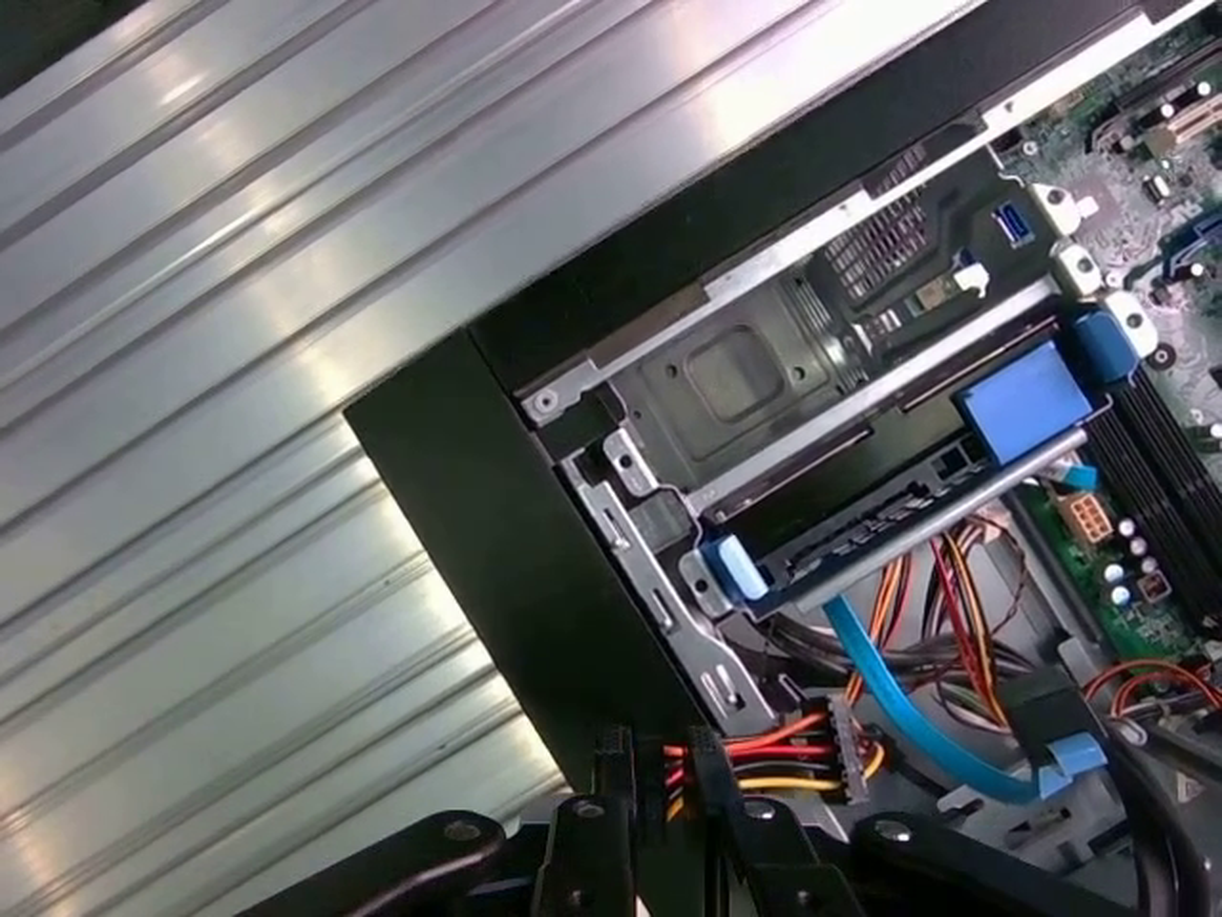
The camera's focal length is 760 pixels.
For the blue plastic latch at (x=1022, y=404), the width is 2.7 centimetres.
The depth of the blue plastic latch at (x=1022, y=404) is 18.6 centimetres.
